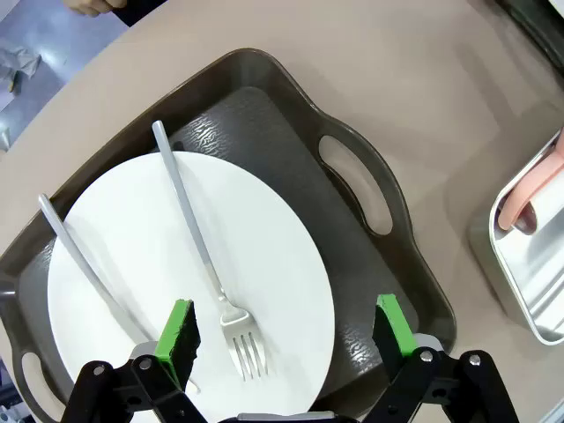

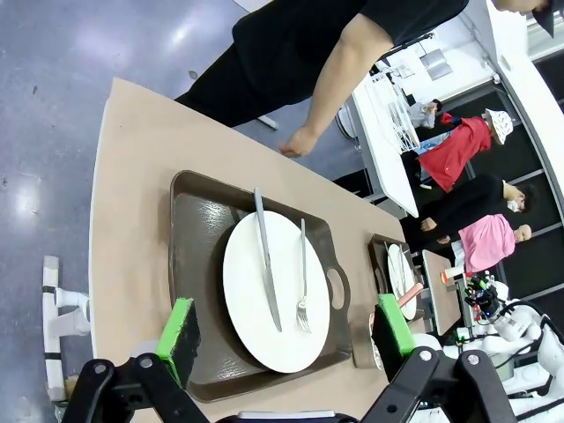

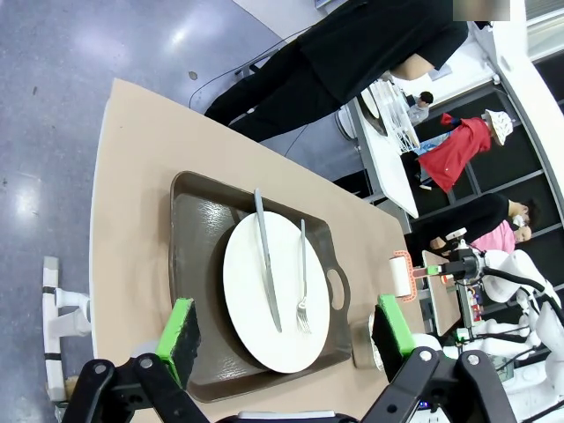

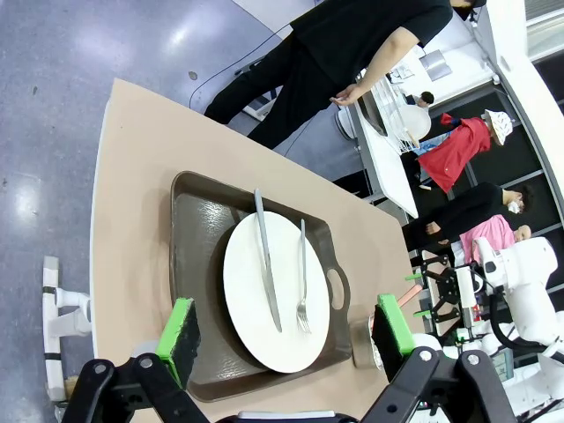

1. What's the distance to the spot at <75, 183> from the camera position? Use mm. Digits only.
1108
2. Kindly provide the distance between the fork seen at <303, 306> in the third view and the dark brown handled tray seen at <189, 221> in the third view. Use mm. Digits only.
241
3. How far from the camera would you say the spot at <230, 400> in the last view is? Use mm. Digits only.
359
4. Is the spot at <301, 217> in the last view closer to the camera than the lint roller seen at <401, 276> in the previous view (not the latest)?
yes
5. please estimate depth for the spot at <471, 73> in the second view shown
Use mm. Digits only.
4698
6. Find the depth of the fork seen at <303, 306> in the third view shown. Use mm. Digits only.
522
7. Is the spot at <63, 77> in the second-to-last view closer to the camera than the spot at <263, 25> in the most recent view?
yes
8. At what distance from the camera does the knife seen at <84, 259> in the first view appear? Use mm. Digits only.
234
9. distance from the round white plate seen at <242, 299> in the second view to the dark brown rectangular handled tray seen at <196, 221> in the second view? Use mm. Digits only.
121
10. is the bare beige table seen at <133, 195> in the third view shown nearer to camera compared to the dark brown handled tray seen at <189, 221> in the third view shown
yes
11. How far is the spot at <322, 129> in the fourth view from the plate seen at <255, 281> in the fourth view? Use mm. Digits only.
2958
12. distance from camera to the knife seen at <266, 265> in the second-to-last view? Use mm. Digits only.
471
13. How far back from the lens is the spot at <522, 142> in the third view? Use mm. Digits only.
3964
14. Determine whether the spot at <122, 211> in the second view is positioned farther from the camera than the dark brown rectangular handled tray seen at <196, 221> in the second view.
no
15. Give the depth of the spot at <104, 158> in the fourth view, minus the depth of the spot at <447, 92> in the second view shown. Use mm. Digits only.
-4555
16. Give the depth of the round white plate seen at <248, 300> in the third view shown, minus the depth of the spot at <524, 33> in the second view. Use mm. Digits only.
-3215
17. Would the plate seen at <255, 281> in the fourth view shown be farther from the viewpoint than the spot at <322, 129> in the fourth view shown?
no
